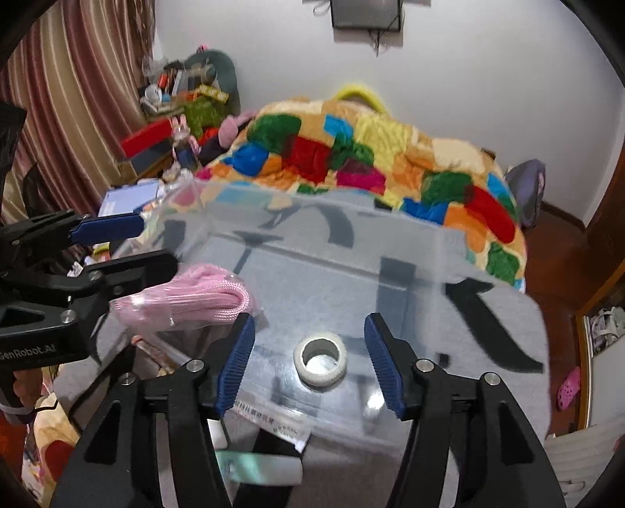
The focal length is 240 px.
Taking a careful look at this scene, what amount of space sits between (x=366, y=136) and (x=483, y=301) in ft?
2.046

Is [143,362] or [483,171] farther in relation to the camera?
[483,171]

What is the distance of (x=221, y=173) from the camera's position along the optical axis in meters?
0.585

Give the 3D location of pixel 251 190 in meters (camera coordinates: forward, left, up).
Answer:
(0.213, 0.051, 0.063)

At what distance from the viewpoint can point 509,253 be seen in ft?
1.298

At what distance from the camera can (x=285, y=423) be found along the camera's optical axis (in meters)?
0.141

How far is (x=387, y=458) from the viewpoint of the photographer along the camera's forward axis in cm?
12.3

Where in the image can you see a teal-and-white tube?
(257, 467)

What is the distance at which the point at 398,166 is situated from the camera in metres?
0.643

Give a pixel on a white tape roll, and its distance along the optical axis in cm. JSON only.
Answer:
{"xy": [321, 358], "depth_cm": 17.9}

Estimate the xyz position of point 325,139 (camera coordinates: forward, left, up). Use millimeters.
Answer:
(621, -53, 339)

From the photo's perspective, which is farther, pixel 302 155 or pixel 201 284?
pixel 302 155

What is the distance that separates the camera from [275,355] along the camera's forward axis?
18.5 cm

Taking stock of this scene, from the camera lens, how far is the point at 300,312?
0.690 ft

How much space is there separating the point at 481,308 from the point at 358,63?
60.55 inches

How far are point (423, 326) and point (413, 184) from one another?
578mm

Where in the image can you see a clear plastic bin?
(390, 249)

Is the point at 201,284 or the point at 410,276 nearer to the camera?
the point at 201,284

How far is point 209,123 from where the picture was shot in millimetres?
1337

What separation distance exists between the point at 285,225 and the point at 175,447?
0.688 ft
